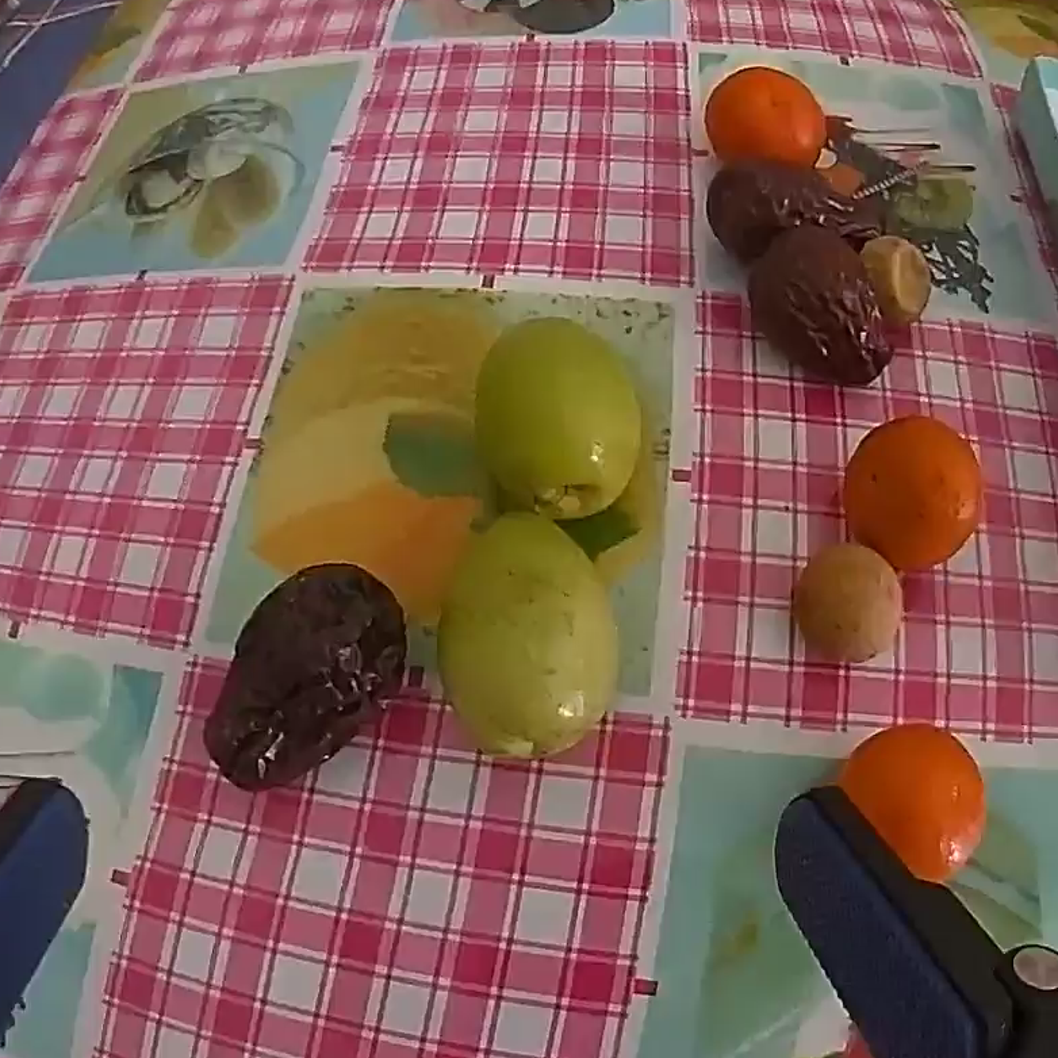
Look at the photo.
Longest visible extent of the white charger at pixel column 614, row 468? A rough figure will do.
I can't tell, because I don't see any white charger.

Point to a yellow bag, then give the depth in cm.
The camera can't see the yellow bag from here.

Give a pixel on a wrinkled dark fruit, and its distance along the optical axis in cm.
column 306, row 677, 18 cm

